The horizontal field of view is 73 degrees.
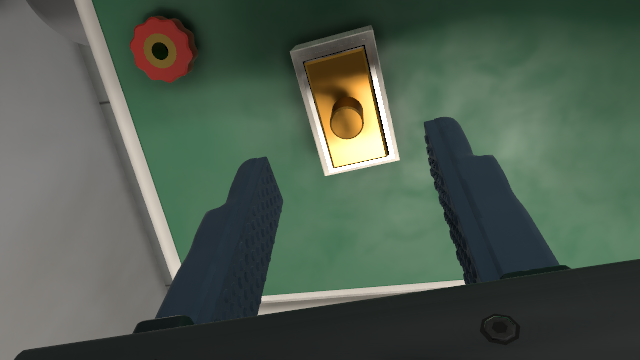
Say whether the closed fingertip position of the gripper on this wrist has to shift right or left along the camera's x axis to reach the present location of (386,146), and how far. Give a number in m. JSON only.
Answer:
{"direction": "right", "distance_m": 0.024}

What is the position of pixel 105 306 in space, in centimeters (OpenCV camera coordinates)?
(-53.9, 31.8, 109.2)

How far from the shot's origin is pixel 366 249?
27.7cm

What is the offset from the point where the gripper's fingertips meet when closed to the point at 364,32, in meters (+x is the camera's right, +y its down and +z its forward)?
(0.010, -0.062, 0.047)

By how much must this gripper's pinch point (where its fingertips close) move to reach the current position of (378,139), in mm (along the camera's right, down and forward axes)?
(18, -14, 59)

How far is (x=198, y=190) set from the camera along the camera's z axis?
0.269 m

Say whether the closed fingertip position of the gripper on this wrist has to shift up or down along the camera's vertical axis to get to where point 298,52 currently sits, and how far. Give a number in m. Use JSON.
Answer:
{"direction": "up", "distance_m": 0.054}

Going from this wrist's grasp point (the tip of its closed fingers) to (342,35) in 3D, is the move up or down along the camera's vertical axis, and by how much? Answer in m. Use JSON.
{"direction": "up", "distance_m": 0.064}

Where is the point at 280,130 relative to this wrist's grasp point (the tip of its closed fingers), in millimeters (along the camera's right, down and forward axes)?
(-33, -23, 97)

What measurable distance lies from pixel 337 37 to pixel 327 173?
2.69 inches

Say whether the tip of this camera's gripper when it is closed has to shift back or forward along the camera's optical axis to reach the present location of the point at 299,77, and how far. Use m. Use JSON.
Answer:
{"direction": "forward", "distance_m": 0.058}

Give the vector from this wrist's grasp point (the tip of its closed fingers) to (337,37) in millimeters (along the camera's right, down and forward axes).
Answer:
(-2, -62, 56)

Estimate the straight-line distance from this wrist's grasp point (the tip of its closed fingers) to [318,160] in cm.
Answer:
10.3

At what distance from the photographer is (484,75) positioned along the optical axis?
8.99 inches

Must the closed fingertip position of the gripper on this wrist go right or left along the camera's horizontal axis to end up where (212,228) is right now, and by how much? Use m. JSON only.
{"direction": "left", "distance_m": 0.040}

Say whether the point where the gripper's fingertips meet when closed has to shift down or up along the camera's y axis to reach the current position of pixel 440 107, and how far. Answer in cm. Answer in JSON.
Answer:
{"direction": "up", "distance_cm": 3.4}

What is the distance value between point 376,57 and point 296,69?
0.038m

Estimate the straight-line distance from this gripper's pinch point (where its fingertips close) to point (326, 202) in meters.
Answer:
0.115

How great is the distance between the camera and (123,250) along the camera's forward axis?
119.3 cm

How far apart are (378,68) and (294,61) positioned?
1.58 inches
